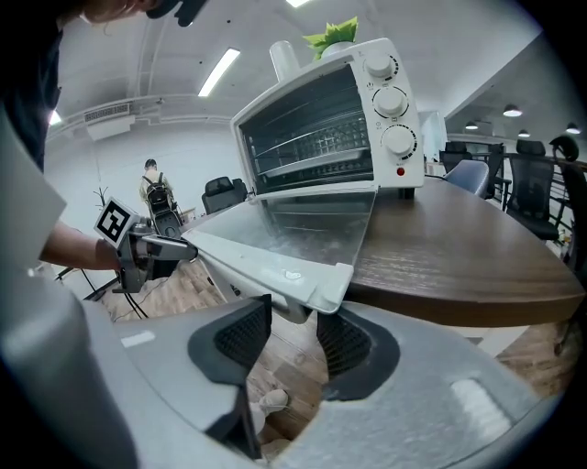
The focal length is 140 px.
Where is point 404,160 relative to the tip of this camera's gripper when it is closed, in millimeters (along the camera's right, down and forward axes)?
(175, -157, 55)

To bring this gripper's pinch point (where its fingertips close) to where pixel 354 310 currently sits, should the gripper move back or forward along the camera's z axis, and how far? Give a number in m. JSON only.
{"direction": "back", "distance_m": 0.031}

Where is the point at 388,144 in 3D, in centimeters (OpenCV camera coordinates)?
(14.1, -12.7, 16.2)

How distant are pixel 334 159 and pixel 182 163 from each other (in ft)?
12.14

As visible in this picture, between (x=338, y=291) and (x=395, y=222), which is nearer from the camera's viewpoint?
(x=338, y=291)

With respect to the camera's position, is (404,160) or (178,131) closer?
(404,160)

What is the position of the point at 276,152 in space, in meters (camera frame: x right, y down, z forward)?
(-0.057, -0.271, 0.447)

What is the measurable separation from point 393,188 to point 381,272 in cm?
18.5

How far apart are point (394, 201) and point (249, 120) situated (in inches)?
15.39

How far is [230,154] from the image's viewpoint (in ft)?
11.17

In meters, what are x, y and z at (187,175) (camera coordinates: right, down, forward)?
(-2.430, -1.259, 2.633)

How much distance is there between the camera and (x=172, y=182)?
2397mm

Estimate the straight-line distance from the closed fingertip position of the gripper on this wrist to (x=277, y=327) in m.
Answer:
0.87

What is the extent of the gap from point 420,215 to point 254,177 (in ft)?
1.29

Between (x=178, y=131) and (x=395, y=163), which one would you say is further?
(x=178, y=131)

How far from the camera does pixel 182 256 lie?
0.20 m

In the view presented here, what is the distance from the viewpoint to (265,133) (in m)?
0.39

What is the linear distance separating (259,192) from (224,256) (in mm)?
314

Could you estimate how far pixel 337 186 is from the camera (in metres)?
0.25

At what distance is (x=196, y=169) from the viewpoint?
2777 mm

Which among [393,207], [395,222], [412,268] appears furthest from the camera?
[393,207]

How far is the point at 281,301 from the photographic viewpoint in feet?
0.34

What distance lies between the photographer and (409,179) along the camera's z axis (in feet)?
0.56

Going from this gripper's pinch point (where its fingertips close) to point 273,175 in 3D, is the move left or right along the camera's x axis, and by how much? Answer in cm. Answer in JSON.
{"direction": "left", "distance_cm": 4.7}

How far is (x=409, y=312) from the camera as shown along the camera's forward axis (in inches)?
2.46

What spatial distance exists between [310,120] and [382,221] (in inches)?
16.26

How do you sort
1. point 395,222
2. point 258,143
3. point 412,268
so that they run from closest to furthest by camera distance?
point 412,268 < point 395,222 < point 258,143
